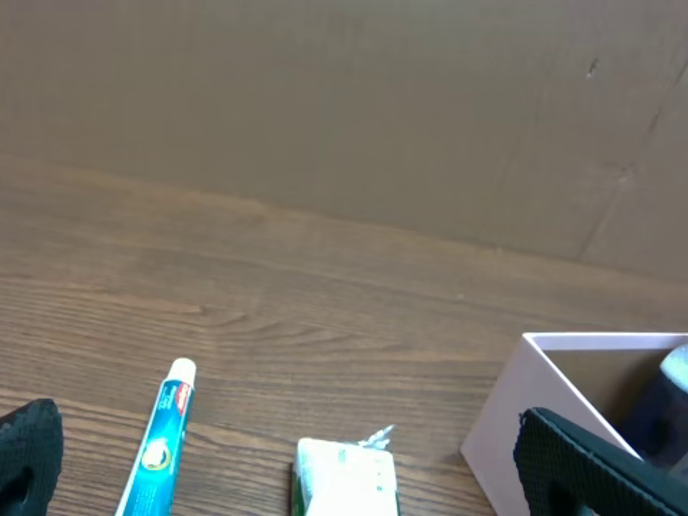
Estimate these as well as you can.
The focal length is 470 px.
**For someone standing in front of the camera and facing it, is the bottle at pixel (x=684, y=429) to their right or left?
A: right
B: left**
B

**Once the photo is flipped left to right, which side of the frame holds the toothpaste tube at pixel (x=168, y=422), left or right?
A: right
B: left**
A

**Panning a tight window horizontally from the bottle at pixel (x=684, y=429) toward the toothpaste tube at pixel (x=168, y=422): is that a pan to the left or right?
A: right
B: left**
B

